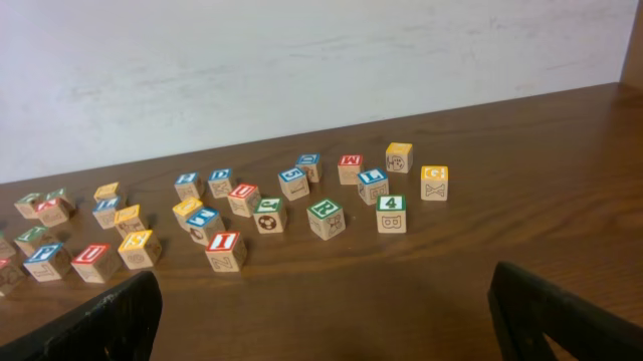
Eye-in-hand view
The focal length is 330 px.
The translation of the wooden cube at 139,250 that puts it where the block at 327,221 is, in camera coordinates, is 205mm to the right, 33mm up and 6mm back.
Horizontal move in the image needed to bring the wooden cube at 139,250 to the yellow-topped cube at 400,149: right.
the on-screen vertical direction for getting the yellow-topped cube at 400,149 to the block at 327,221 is down
